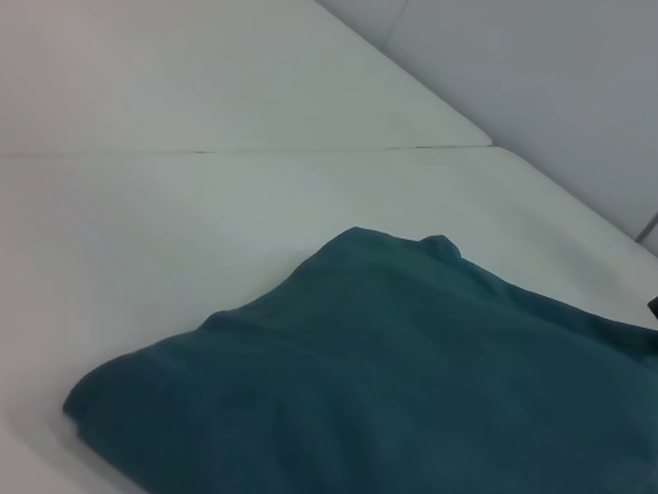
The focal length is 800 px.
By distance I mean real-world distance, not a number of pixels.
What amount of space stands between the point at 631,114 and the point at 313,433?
23.91 inches

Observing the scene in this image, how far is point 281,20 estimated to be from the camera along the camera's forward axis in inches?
34.81

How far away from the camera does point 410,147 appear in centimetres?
73.9

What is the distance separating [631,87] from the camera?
2.651 feet

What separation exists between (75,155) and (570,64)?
0.572 m

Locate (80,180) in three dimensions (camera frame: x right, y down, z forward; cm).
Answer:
(-13.5, -3.6, 43.4)

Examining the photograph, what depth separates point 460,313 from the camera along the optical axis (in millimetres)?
485

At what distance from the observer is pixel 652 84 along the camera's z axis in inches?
31.35

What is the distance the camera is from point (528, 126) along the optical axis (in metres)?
0.881

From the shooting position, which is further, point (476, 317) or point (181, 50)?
point (181, 50)

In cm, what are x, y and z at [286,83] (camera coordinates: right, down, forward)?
(-3.8, -14.7, 72.0)

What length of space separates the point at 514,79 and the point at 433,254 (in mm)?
409

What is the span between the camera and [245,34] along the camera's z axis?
30.79 inches

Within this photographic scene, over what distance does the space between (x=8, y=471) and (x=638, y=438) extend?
34.0 centimetres

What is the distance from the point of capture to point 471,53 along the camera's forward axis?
91.1 cm

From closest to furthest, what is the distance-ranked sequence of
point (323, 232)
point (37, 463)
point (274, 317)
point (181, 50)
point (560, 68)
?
1. point (37, 463)
2. point (274, 317)
3. point (323, 232)
4. point (181, 50)
5. point (560, 68)

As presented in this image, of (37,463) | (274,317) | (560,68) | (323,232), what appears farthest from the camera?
(560,68)

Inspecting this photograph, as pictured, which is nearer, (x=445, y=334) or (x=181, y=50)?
(x=445, y=334)

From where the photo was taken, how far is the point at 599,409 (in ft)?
1.520

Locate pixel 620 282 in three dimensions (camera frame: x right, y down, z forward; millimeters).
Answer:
(252, 31, 702)

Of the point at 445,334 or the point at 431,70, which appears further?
the point at 431,70

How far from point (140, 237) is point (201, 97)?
21.8 cm

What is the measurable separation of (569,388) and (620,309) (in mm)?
206
